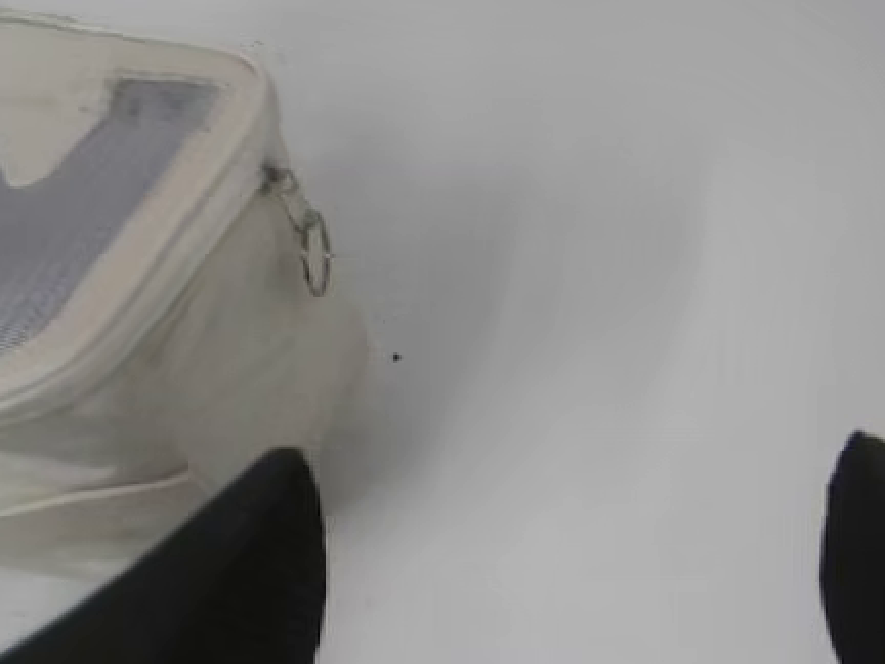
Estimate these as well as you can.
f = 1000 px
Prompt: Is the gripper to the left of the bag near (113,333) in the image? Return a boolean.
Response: false

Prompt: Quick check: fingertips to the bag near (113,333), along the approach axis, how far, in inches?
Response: 5 in

